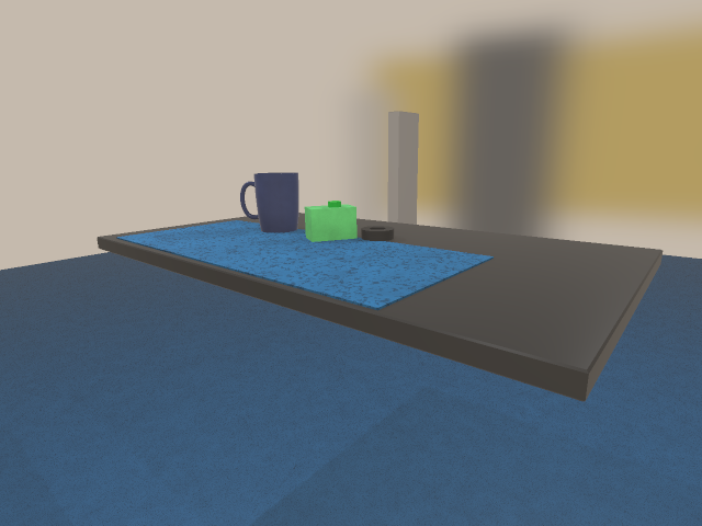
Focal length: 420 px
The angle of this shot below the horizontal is 14°.
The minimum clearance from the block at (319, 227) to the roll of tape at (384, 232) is 0.3 inches.
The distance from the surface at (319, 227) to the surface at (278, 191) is 5.8 inches.
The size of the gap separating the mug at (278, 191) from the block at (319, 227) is 2.9 inches.
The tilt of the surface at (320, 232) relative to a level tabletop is 90°.
